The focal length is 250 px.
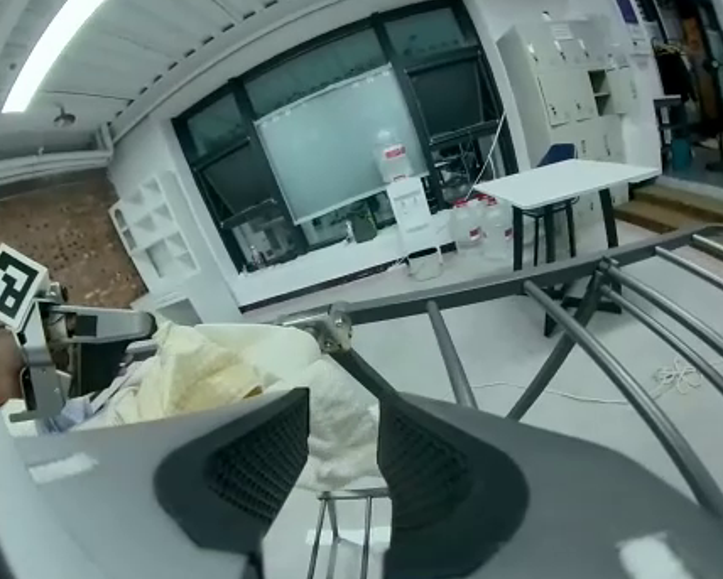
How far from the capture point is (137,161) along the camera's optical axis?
7.136 feet

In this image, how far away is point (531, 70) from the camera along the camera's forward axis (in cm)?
138.5

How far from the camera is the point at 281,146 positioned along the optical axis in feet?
8.043

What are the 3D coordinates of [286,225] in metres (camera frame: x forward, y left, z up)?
(2.834, 0.882, 0.749)

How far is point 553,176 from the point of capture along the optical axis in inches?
40.58

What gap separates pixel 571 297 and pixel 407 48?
2740 mm

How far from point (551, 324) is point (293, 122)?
9.456 ft

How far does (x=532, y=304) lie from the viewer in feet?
4.581

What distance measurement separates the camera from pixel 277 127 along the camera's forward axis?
7.759 feet

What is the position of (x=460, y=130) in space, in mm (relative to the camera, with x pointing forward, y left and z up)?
(2299, -1066, 1653)

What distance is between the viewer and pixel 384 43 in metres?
1.924

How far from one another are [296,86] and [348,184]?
1253mm

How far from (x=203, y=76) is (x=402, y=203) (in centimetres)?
244.2

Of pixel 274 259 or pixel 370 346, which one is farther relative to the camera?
pixel 274 259

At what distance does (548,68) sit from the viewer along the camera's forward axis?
1.343 metres

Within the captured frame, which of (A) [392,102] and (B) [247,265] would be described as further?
(B) [247,265]
